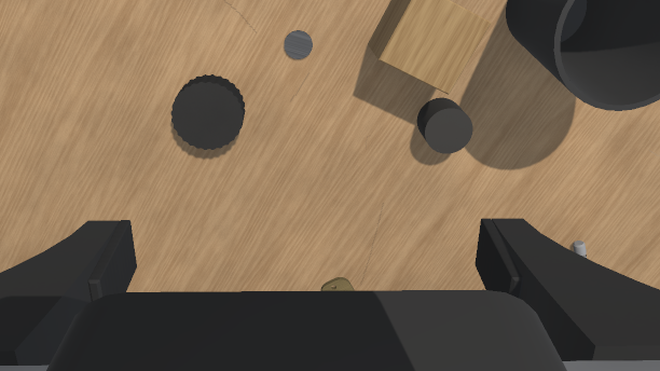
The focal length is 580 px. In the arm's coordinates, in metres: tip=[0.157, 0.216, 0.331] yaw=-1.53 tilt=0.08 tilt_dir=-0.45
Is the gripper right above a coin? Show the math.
Coin: at (298, 44)
Spot straight below the gripper: (291, 35)
Offset right in the image ≈ 0.004 m
Offset up in the image ≈ -0.005 m
Image right, in the arm's axes = (cos(yaw), sin(yaw)) = (cos(-1.53), sin(-1.53)) = (0.041, -0.999)
Image up, in the arm's axes = (-sin(yaw), cos(yaw)) = (0.999, 0.041)
Move = offset right × image right + offset up × image up = 0.004 × (0.041, -0.999) + (-0.005) × (0.999, 0.041) = (-0.005, -0.004) m
New position = tip + move = (0.157, 0.216) + (-0.005, -0.004) = (0.152, 0.212) m
Distance to move = √((-0.005)² + (-0.004)²) = 0.006 m
Lined up (within 0.02 m)? 0.006 < 0.02, so yes
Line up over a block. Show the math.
Block: at (427, 36)
Spot straight below the gripper: (291, 35)
Offset right in the image ≈ 0.074 m
Offset up in the image ≈ 0.007 m
Image right, in the arm's axes = (cos(yaw), sin(yaw)) = (cos(-1.53), sin(-1.53)) = (0.041, -0.999)
Image up, in the arm's axes = (-sin(yaw), cos(yaw)) = (0.999, 0.041)
Move = offset right × image right + offset up × image up = 0.074 × (0.041, -0.999) + 0.007 × (0.999, 0.041) = (0.010, -0.074) m
New position = tip + move = (0.157, 0.216) + (0.010, -0.074) = (0.167, 0.142) m
Distance to move = √(0.010² + (-0.074)²) = 0.075 m
Lined up to begin with (within 0.02 m)? 0.075 ≥ 0.02, so no
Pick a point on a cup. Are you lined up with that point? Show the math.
Cup: at (613, 26)
Spot straight below the gripper: (291, 35)
Offset right in the image ≈ 0.188 m
Offset up in the image ≈ 0.009 m
Image right, in the arm's axes = (cos(yaw), sin(yaw)) = (cos(-1.53), sin(-1.53)) = (0.041, -0.999)
Image up, in the arm's axes = (-sin(yaw), cos(yaw)) = (0.999, 0.041)
Move = offset right × image right + offset up × image up = 0.188 × (0.041, -0.999) + 0.009 × (0.999, 0.041) = (0.017, -0.187) m
New position = tip + move = (0.157, 0.216) + (0.017, -0.187) = (0.174, 0.029) m
Distance to move = √(0.017² + (-0.187)²) = 0.188 m
Lined up (within 0.02 m)? 0.188 ≥ 0.02, so no
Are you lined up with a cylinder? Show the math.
Cylinder: at (444, 125)
Spot straight below the gripper: (291, 35)
Offset right in the image ≈ 0.095 m
Offset up in the image ≈ -0.054 m
Image right, in the arm's axes = (cos(yaw), sin(yaw)) = (cos(-1.53), sin(-1.53)) = (0.041, -0.999)
Image up, in the arm's axes = (-sin(yaw), cos(yaw)) = (0.999, 0.041)
Move = offset right × image right + offset up × image up = 0.095 × (0.041, -0.999) + (-0.054) × (0.999, 0.041) = (-0.050, -0.097) m
New position = tip + move = (0.157, 0.216) + (-0.050, -0.097) = (0.107, 0.119) m
Distance to move = √((-0.050)² + (-0.097)²) = 0.109 m
Lined up (within 0.02 m)? 0.109 ≥ 0.02, so no
